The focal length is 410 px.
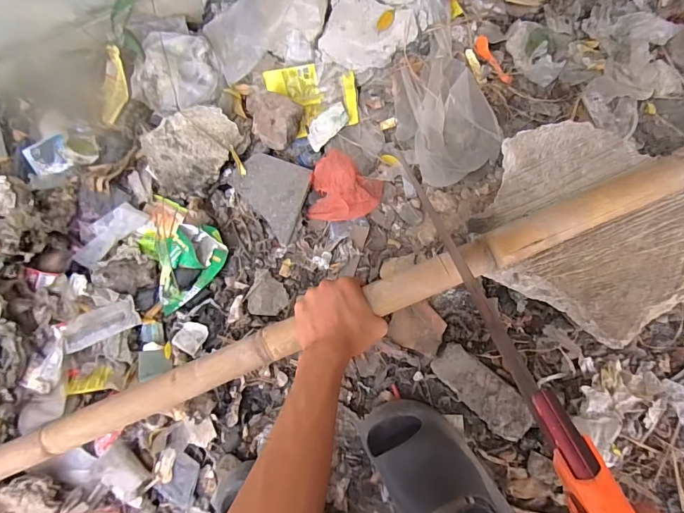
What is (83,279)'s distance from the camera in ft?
2.356

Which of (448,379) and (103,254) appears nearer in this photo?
(448,379)

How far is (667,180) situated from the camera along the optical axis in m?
0.448

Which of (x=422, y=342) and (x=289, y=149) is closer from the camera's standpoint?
(x=422, y=342)

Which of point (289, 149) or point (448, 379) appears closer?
point (448, 379)

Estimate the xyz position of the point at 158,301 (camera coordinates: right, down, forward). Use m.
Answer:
(-0.303, 0.076, 0.716)

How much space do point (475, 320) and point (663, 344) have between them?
262 millimetres

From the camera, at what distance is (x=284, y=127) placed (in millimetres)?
666

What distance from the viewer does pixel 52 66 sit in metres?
0.744

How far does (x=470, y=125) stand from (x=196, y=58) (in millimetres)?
472

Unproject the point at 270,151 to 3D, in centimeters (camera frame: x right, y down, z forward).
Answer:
(-12.0, -18.1, 71.6)

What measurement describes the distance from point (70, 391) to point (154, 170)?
0.374 m

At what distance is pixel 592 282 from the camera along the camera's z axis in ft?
1.595

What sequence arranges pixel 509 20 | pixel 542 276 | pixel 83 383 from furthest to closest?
1. pixel 83 383
2. pixel 509 20
3. pixel 542 276

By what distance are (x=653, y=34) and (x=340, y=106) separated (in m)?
0.491

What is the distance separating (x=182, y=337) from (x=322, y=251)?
25.8cm

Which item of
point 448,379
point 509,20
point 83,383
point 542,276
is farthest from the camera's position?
point 83,383

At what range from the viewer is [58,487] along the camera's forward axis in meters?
0.647

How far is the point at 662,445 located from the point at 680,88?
1.717 ft

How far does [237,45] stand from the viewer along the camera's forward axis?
71.0 cm

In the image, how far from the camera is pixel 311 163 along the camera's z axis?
682 millimetres

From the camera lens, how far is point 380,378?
0.608 metres

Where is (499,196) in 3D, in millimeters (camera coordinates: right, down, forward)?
(218, -83, 538)
